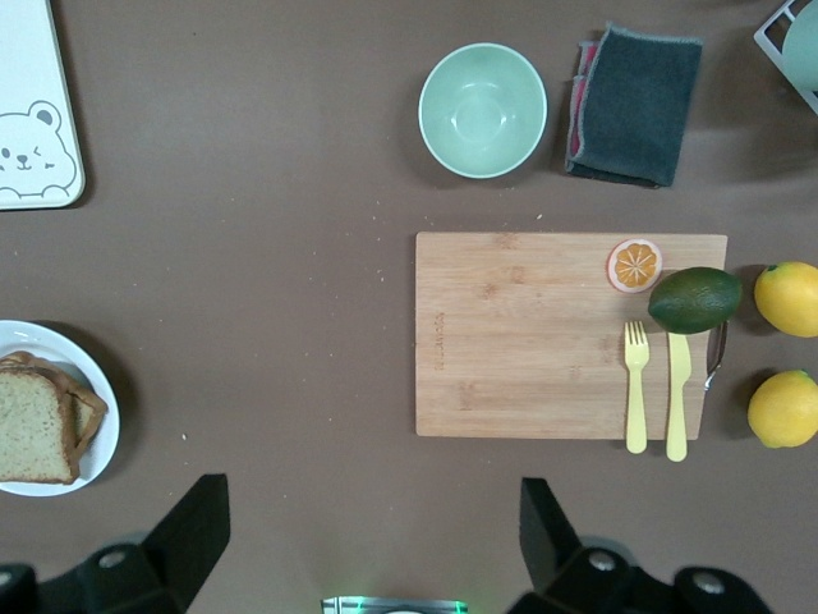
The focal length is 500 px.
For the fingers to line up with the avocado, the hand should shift 0.29m right.
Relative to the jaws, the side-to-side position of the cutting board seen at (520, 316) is 0.13m right.
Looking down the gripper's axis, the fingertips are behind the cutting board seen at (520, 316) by 0.38m.
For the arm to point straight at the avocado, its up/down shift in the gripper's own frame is 0.03m up.
